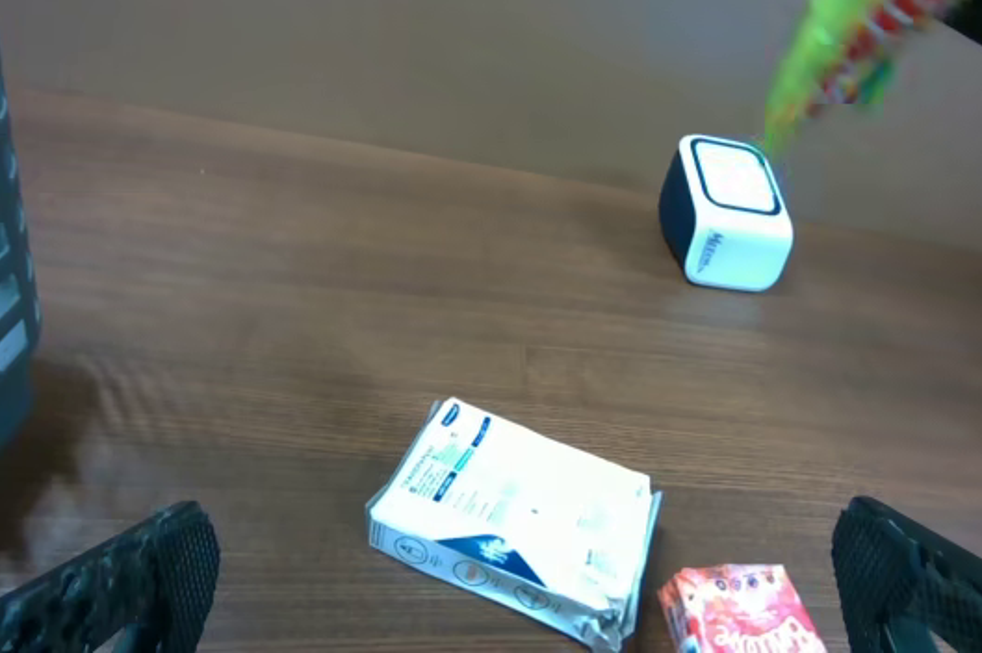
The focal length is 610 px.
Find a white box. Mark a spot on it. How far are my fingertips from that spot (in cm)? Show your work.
Where the fingertips would meet: at (522, 534), depth ≈ 9.5 cm
White box: at (516, 516), depth ≈ 25.6 cm
Ahead = object depth - fingertip depth = 25.6 - 9.5 = 16.1 cm
Right of the fingertips ≈ -0.4 cm
Down from the fingertips ≈ 4.9 cm
Straight-line distance = √(ahead² + right² + down²) = √(16.1² + (-0.4)² + 4.9²) = 16.8 cm
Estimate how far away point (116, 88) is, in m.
0.54
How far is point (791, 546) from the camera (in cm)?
30.9
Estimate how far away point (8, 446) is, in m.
0.26
